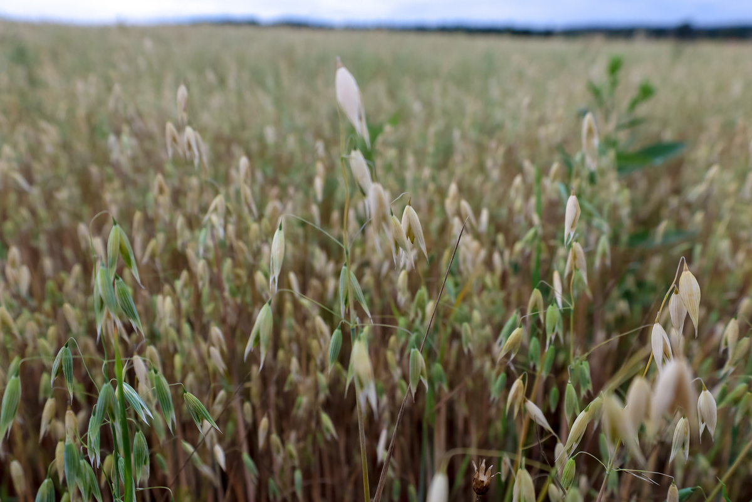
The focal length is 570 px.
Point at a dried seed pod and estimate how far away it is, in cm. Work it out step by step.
Position in the image: (690, 295)
Edge pixels: (684, 263), (696, 336)
Apparent span = sqrt((696 - 684)**2 + (336 - 263)**2) = 74 px
Real span ~ 2.5 cm
Distance = focal length * real span / apparent span = 570 * 2.5 / 74 = 19.3 cm
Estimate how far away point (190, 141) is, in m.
0.26
